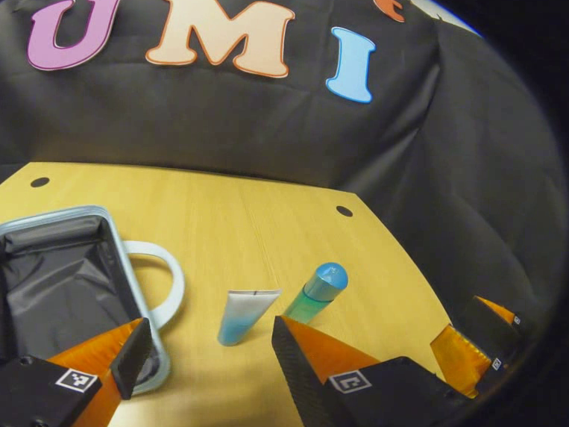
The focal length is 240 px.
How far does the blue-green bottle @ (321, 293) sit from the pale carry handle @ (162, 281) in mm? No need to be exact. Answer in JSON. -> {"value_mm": 226}
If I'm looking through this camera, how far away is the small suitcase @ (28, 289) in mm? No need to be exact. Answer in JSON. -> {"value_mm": 163}
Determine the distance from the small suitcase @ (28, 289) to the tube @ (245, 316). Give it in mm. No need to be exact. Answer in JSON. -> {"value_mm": 305}
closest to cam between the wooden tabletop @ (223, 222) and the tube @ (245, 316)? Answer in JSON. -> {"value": "tube"}
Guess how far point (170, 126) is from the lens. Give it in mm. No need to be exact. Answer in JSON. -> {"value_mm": 506}
